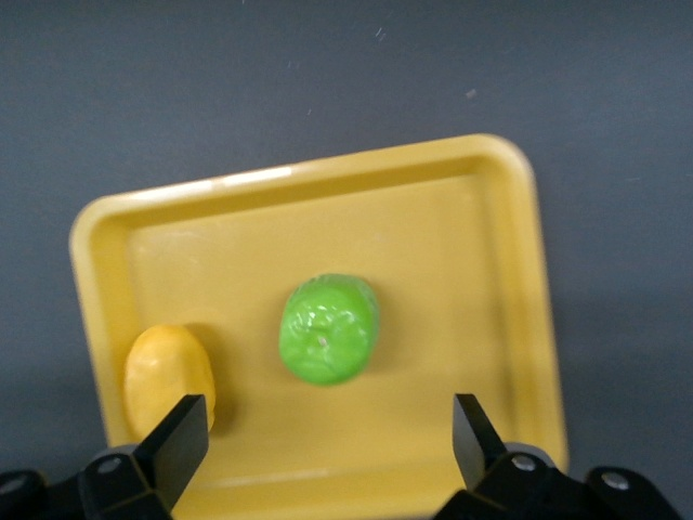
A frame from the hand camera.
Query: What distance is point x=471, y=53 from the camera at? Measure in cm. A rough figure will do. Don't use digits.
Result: thirty-one centimetres
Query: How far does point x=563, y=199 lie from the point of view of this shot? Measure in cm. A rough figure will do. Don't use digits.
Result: thirty-one centimetres
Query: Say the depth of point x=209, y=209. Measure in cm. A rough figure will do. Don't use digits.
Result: thirty-one centimetres
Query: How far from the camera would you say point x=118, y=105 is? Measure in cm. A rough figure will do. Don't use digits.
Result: thirty-two centimetres
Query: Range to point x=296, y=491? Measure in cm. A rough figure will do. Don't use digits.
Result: thirty-two centimetres
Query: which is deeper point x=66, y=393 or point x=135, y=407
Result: point x=66, y=393
